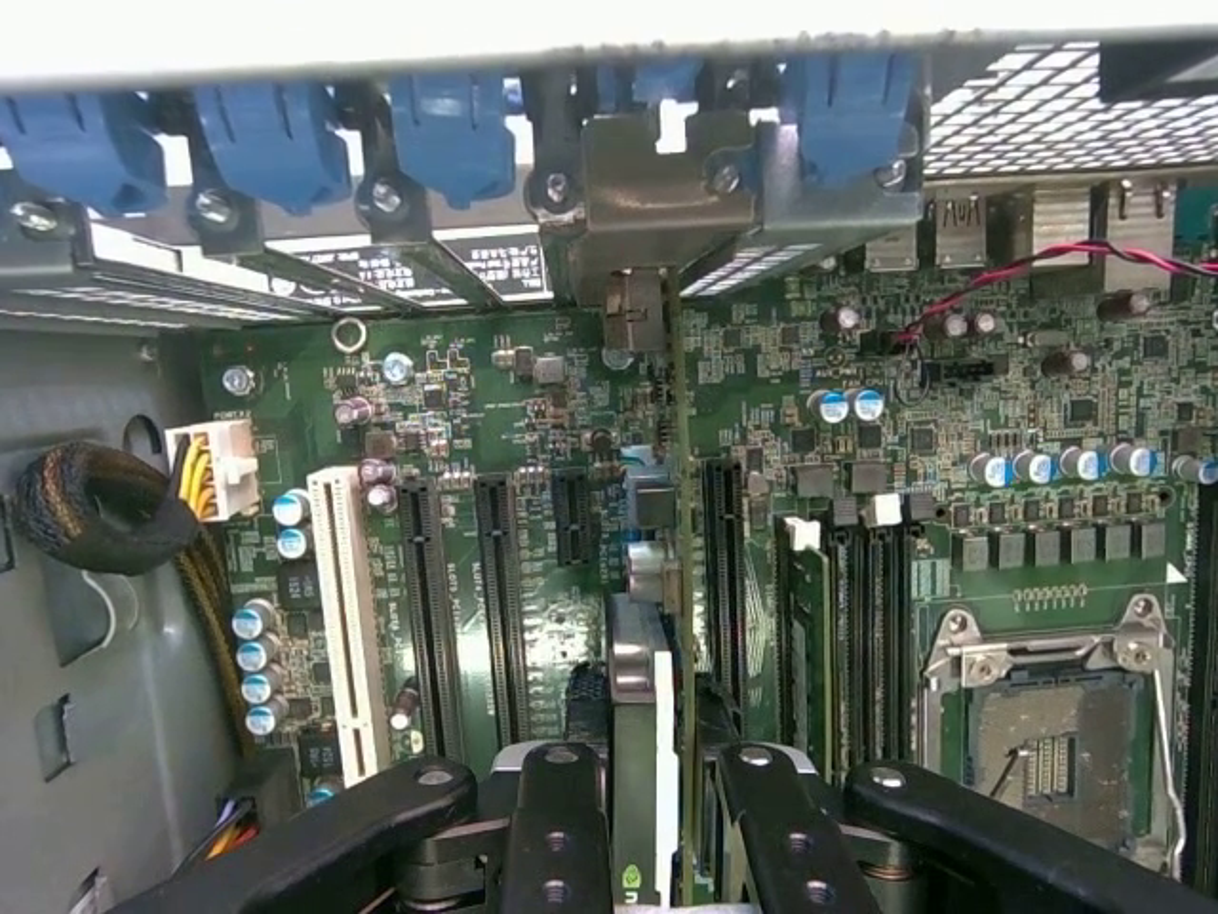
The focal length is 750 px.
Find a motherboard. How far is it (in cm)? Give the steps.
Pixel: (941, 551)
Edges: (262, 494), (1193, 572)
Span in pixels = √((1193 - 262)² + (572 - 494)²) = 934 px
Actual span ≈ 26.6 cm
Depth = focal length × actual span / span in pixels = 750 × 26.6 / 934 = 21.4 cm
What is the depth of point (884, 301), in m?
0.200
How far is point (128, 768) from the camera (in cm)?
16.8
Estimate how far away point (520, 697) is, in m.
0.211
